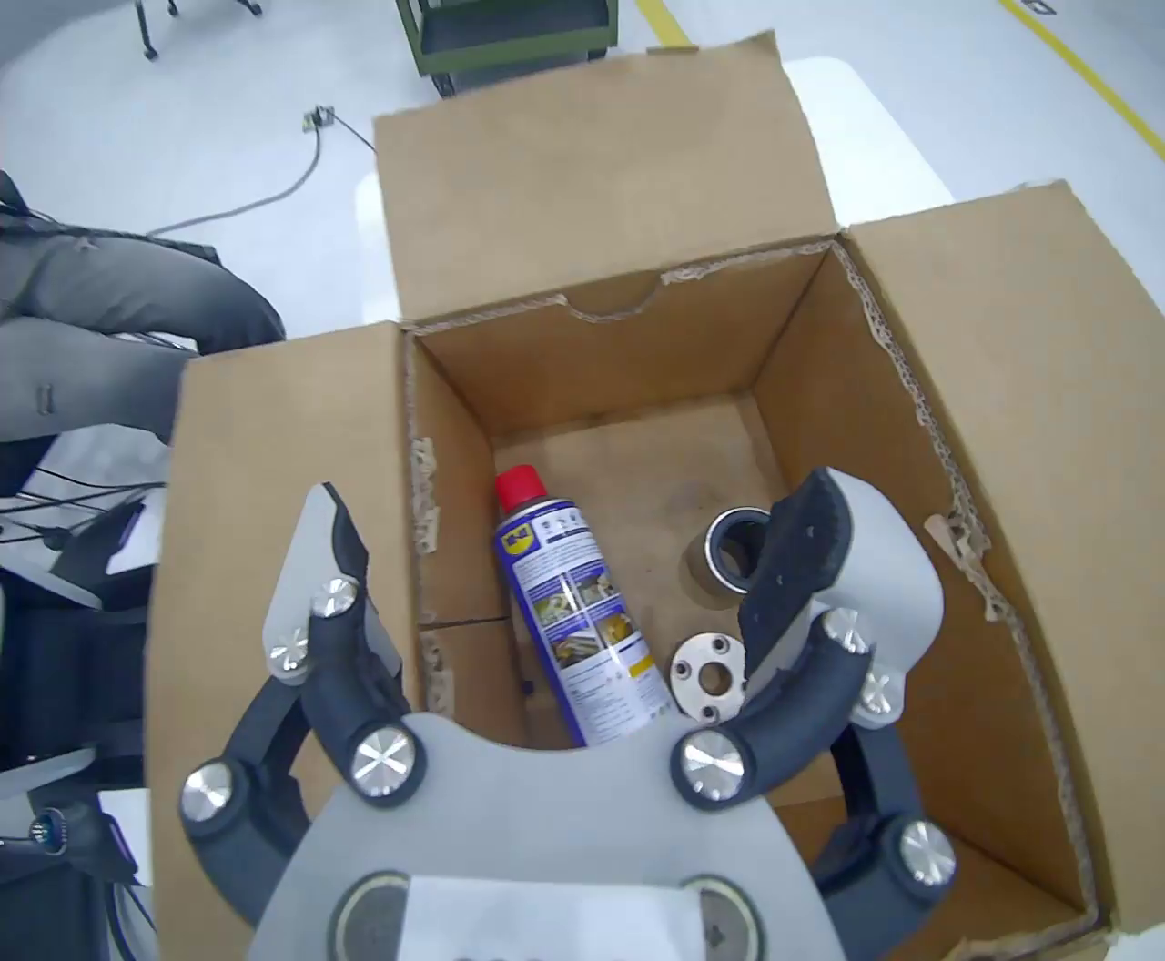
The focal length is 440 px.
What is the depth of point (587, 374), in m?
0.296
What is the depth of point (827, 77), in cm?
44.0
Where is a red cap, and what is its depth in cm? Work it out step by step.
Location: (521, 487)
Opposite edges: (497, 496), (538, 476)
Span in the image = √((538 − 497)² + (496 − 476)²) = 46 px
Actual span ≈ 3.2 cm
Depth = focal length × actual span ÷ span in the image = 440 × 3.2 ÷ 46 = 30.6 cm
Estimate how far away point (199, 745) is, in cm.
16.7
